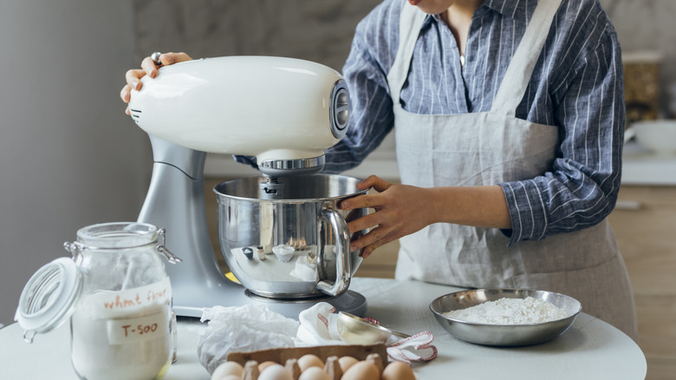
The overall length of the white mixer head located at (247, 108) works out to 0.30 m.
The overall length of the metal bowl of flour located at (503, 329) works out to 0.19 m.
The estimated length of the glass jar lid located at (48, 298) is 0.11 m.
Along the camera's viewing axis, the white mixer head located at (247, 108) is 1.45 m out.
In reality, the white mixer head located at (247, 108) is 0.13 m wide.
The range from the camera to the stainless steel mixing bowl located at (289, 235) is 1.48 m.
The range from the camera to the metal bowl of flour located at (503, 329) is 1.44 m.
